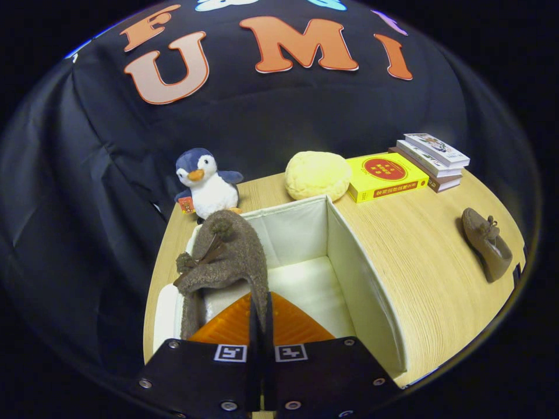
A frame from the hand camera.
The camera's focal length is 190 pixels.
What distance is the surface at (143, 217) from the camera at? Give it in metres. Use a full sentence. In camera coordinates, the surface at (143, 217) has a depth of 0.707 m.
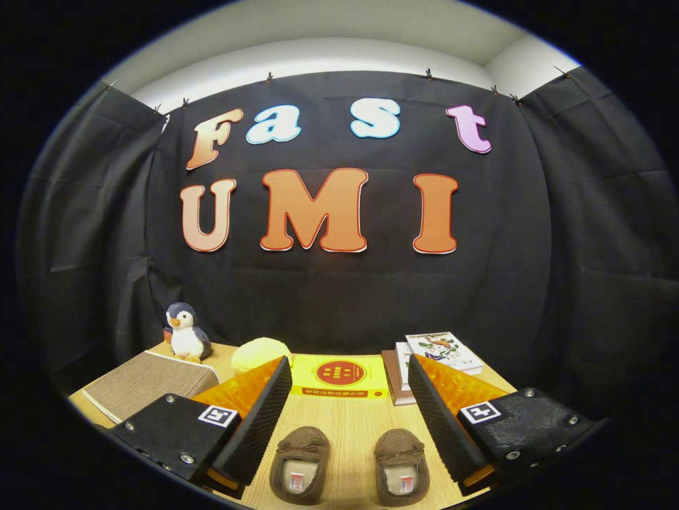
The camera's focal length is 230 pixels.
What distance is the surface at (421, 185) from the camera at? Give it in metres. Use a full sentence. In camera coordinates, the surface at (421, 185) has a depth of 0.708 m.
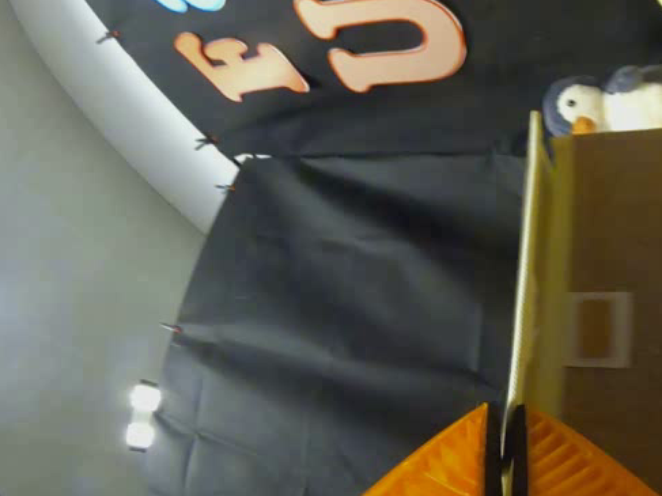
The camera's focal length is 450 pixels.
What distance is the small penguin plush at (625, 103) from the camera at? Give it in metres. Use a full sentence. In camera coordinates, the small penguin plush at (625, 103) has a depth of 0.427 m.
